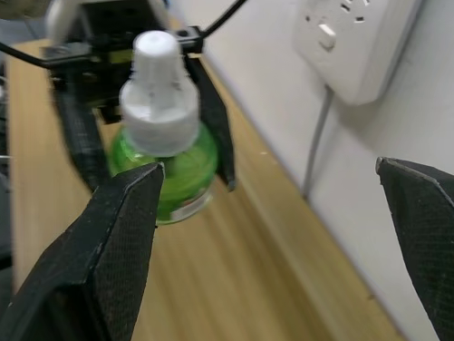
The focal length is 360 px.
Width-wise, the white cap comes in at 0.028m.
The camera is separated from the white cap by 0.123m.
